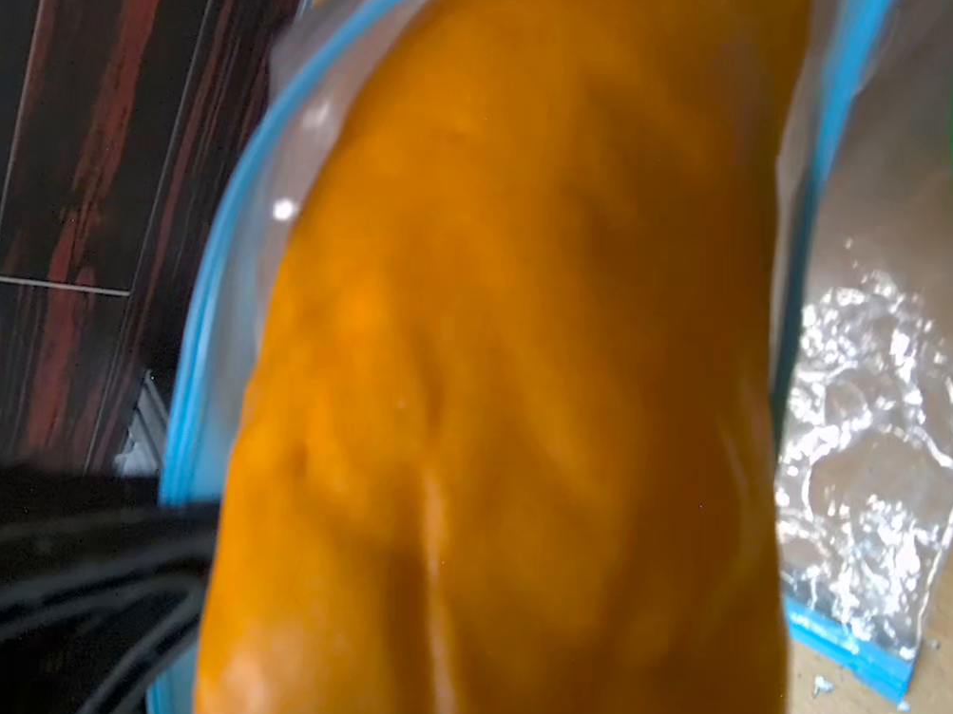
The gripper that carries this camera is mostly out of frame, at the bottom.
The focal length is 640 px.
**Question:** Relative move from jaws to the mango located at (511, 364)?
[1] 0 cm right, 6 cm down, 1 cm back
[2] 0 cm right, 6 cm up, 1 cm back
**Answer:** 2

